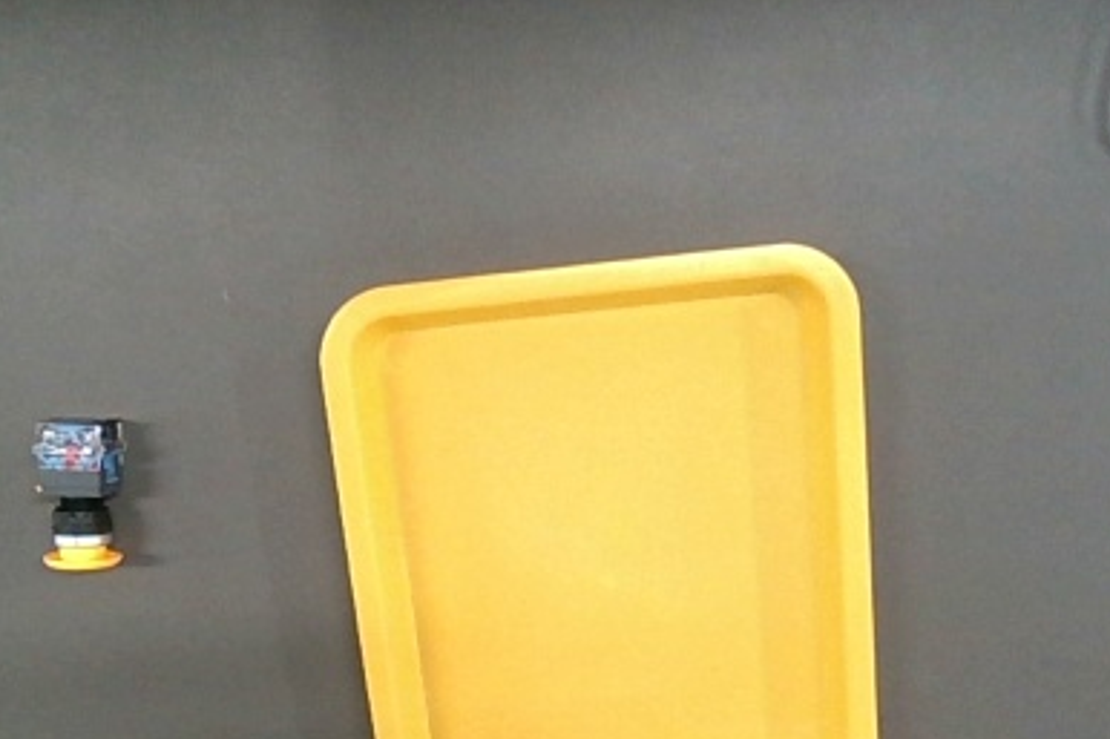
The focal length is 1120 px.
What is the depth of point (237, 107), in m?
0.556
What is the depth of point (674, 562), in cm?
59.5
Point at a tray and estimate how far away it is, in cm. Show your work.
Pixel: (602, 461)
Edges: (354, 602), (866, 551)
Apparent span = √((866 - 354)² + (602 - 551)²) = 515 px
Physical span ≈ 26.4 cm
Depth = focal length × physical span / apparent span = 1120 × 26.4 / 515 = 57.4 cm
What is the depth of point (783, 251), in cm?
53.4
